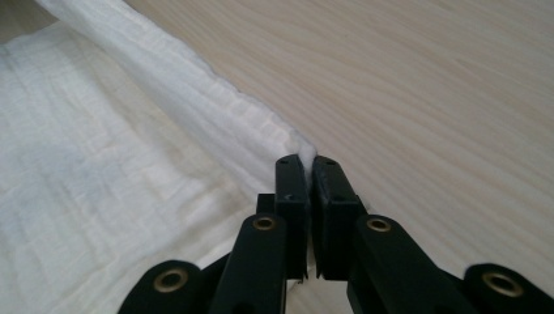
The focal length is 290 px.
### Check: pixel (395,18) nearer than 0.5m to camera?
Yes

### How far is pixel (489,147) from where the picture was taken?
It's about 179mm away.

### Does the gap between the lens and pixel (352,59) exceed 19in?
No

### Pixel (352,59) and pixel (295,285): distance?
Close to 170mm.

